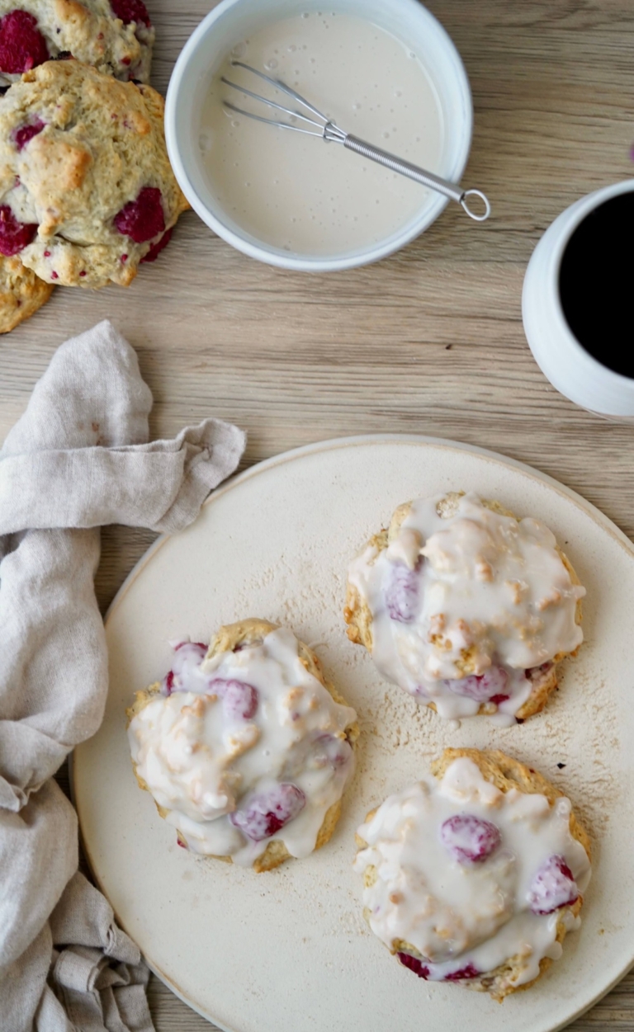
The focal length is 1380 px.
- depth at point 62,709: 488 millimetres
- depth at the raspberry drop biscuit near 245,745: 472 millimetres
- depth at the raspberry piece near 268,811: 478 millimetres
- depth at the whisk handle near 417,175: 459 millimetres
